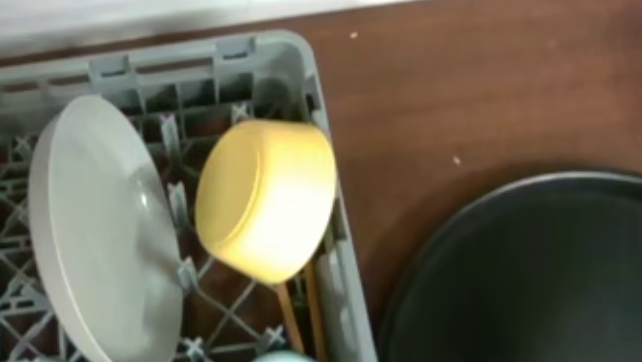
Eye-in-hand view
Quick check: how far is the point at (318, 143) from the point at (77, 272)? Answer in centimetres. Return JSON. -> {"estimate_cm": 17.8}
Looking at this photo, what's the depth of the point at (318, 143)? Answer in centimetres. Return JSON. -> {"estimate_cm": 42.5}
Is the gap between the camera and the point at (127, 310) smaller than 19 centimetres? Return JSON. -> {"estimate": false}
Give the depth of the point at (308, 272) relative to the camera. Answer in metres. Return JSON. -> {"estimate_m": 0.488}
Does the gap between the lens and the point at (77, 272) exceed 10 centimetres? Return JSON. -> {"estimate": true}
